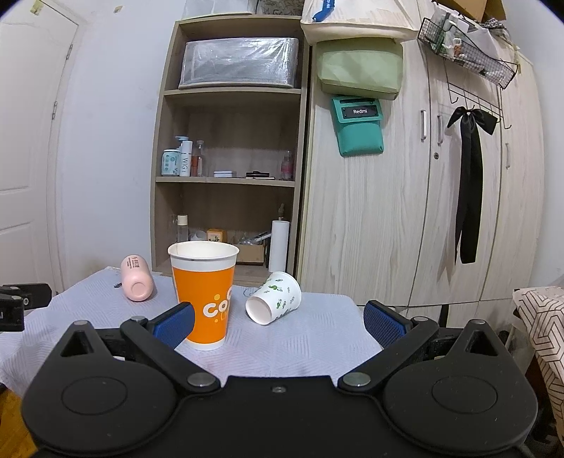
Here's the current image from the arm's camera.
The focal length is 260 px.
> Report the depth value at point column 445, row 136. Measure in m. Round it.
Approx. 0.68 metres.
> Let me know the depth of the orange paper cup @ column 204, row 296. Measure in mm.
Approx. 302 millimetres.
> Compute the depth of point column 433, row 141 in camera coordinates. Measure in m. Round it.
Approx. 0.69 metres.
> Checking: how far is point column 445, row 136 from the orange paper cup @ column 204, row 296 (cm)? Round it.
Approx. 85 centimetres.
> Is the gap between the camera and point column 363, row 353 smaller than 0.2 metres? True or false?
False.
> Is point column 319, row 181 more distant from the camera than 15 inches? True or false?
True.
